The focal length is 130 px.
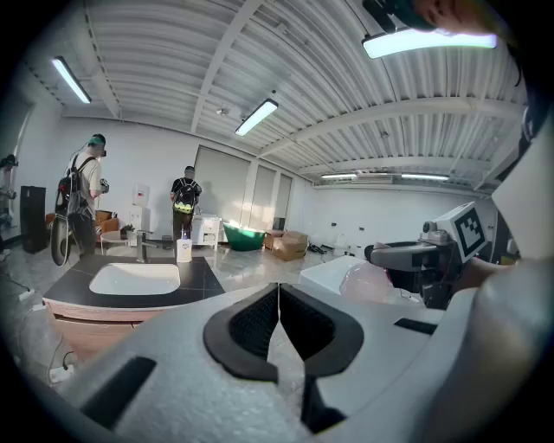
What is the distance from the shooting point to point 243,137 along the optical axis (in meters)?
2.926

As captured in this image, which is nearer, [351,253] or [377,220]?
[377,220]

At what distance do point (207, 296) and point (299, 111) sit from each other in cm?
263.5

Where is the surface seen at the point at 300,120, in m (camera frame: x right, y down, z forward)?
(0.450, -1.851, 2.050)

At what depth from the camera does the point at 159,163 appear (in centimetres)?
223.0

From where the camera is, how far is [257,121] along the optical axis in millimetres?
1803

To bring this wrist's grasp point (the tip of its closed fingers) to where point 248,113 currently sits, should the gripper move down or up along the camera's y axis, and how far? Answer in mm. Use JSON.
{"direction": "up", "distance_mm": 2019}

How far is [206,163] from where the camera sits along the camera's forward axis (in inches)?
119.25

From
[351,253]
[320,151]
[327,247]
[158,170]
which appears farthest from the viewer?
[327,247]

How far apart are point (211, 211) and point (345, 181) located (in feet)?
15.289

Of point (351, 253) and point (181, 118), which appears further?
point (351, 253)

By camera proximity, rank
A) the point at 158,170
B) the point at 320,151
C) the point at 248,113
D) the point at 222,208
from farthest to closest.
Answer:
the point at 222,208 → the point at 320,151 → the point at 158,170 → the point at 248,113

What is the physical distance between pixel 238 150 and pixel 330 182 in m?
3.754

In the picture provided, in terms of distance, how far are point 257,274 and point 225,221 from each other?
6.631 ft

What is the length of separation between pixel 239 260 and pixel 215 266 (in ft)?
1.968

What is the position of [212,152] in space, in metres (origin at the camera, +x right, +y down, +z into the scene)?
(-1.722, -1.825, 3.075)

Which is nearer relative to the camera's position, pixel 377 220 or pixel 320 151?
pixel 320 151

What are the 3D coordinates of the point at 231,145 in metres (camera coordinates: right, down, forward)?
(-1.179, -1.961, 3.050)

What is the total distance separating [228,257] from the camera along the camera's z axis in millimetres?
2742

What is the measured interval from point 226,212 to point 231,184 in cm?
81.4

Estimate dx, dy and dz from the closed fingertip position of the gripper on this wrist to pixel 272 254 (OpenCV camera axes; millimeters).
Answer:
(-124, 883, 3345)

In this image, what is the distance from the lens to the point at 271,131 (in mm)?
2590

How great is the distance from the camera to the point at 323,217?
5392mm

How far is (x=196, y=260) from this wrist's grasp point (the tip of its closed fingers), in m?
0.879

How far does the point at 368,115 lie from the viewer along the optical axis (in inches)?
52.04

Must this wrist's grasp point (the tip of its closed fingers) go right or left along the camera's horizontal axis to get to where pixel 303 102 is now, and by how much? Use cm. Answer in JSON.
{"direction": "right", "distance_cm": 40.8}

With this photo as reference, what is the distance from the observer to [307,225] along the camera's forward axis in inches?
224.44
